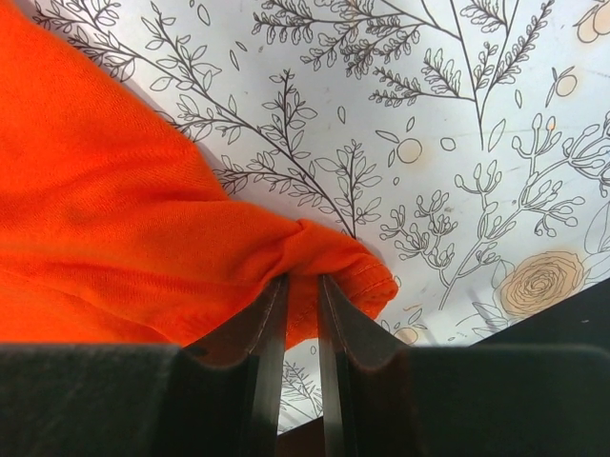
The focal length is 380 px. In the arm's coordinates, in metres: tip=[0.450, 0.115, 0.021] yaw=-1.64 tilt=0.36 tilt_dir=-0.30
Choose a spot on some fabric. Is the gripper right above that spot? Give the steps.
Fabric: pixel (128, 247)
Spot straight below the gripper: (301, 280)
Error right in the picture ≈ -0.061 m
Error up in the picture ≈ 0.023 m
Picture right, in the arm's axes = (cos(yaw), sin(yaw)) = (cos(-1.64), sin(-1.64)) = (-0.069, -0.998)
Picture up, in the arm's axes = (-sin(yaw), cos(yaw)) = (0.998, -0.069)
Move = error right * picture right + error up * picture up = -0.061 * (-0.069, -0.998) + 0.023 * (0.998, -0.069) = (0.027, 0.059) m
Target = tip + move = (0.450, 0.115) + (0.027, 0.059) = (0.477, 0.174) m
Distance to move = sqrt(0.027^2 + 0.059^2) = 0.065 m
Lined up (within 0.02 m)? 0.065 >= 0.02, so no
